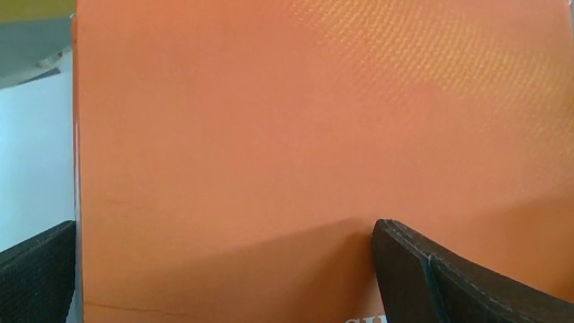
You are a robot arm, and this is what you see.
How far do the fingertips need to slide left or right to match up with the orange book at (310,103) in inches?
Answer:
Right 1.0 inches
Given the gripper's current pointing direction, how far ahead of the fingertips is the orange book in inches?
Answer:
Approximately 1.1 inches
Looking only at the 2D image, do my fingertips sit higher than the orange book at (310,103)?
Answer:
No
